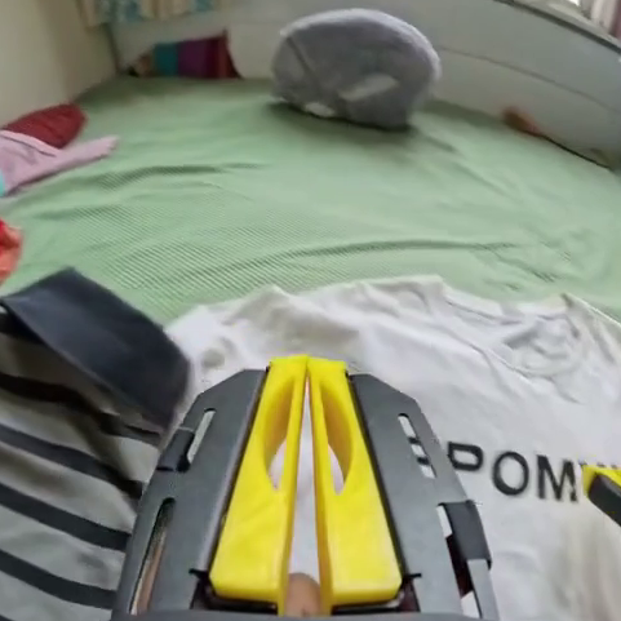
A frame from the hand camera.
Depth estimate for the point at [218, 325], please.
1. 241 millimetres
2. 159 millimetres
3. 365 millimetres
3

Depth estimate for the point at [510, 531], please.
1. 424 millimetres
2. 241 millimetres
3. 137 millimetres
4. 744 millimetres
2

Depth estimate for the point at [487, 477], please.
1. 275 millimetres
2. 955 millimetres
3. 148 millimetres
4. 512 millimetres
1

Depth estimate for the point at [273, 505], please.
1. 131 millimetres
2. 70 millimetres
2

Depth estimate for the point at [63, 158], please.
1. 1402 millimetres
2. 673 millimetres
2

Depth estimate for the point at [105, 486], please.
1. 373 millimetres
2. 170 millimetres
2

